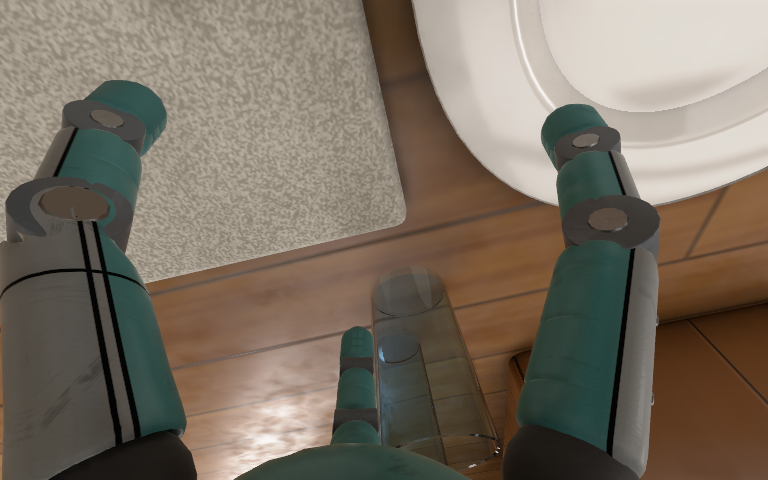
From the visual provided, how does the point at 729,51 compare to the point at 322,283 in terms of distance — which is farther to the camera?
the point at 322,283

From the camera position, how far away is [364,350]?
6.64 inches

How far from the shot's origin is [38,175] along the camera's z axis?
0.209ft

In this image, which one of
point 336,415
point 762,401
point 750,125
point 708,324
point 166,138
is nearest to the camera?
point 336,415

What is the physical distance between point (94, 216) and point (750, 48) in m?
0.275

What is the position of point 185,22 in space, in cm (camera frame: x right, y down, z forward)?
(-7.6, -8.4, 12.4)

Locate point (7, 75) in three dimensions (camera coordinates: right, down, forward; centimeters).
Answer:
(-15.2, -6.6, 13.0)

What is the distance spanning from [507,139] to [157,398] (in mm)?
171

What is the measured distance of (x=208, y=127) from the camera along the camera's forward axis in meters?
0.151

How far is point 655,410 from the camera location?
0.286 metres

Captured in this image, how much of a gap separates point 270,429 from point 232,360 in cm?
18.1

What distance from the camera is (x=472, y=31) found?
0.134m

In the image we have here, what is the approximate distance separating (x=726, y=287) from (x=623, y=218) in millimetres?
373

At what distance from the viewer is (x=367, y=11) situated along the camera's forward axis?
14.2 cm

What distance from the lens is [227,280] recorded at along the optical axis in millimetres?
243

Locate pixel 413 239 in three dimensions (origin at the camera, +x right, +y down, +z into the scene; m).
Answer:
(0.021, 0.000, 0.233)

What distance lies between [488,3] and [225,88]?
11.5cm

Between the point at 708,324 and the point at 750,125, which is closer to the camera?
the point at 750,125

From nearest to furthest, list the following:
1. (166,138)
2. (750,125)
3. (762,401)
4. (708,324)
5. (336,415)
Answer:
1. (336,415)
2. (166,138)
3. (750,125)
4. (762,401)
5. (708,324)

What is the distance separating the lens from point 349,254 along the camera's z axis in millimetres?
237

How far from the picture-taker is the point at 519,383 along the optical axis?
0.337 m

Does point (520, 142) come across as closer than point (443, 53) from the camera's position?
No

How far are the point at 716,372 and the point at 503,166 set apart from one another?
31.3cm
